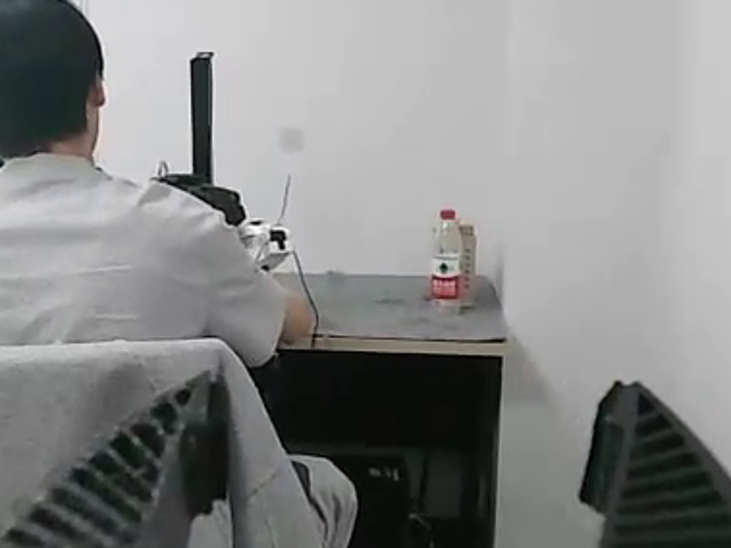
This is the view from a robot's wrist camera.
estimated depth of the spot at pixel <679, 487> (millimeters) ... 102
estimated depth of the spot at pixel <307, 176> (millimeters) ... 2154
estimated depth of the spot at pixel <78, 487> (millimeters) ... 102
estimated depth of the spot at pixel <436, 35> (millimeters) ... 2048
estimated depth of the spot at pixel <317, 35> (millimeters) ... 2095
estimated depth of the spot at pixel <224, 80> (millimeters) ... 2147
